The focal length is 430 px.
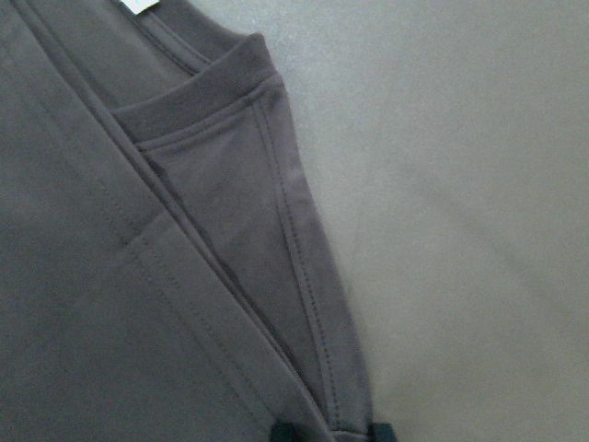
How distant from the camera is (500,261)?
0.15 m

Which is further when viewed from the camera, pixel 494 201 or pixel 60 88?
pixel 60 88

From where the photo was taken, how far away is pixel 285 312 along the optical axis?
0.16m

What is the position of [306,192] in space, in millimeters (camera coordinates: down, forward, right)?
(-10, 164, 4)

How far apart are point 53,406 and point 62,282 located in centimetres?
4.7

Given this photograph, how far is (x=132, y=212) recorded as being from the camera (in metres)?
0.17

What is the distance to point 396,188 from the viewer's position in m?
0.16

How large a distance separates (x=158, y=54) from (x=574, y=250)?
17.8 cm

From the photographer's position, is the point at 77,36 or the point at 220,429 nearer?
the point at 220,429

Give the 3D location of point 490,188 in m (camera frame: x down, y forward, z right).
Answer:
(-0.012, 0.158, 0.072)

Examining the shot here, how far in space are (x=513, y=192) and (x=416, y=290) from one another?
51 mm

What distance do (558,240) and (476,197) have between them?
0.03m

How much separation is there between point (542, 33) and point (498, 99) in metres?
0.03

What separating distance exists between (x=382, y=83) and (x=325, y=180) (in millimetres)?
45

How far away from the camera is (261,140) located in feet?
0.55

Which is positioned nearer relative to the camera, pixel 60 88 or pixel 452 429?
pixel 452 429

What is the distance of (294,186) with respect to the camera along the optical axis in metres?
0.17

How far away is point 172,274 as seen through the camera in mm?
163

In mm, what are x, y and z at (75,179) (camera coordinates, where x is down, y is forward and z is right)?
(-17, 174, -90)

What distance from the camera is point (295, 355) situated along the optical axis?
0.512 feet

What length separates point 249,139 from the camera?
0.554 feet
